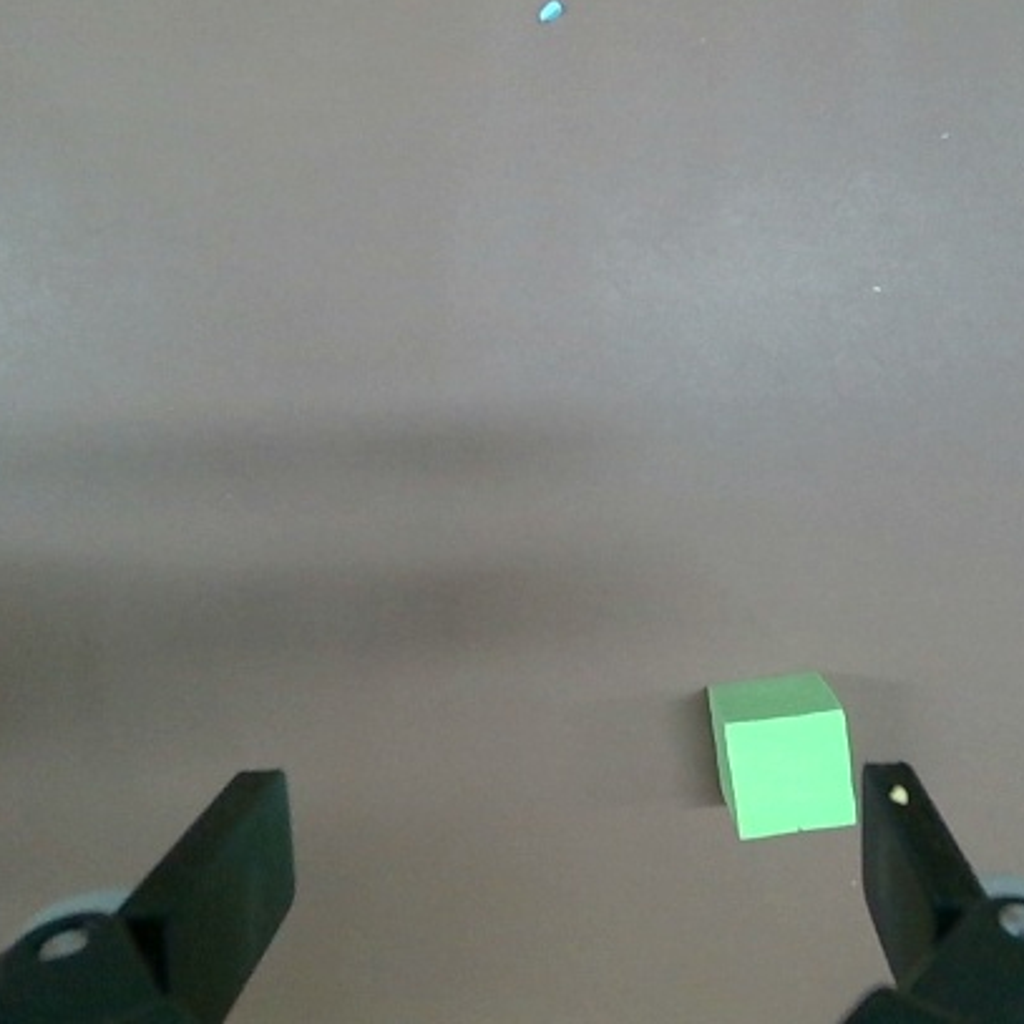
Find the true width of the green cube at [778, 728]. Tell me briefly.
Around 2.5 in across.
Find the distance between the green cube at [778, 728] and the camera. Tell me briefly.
I'd say 18.6 in.
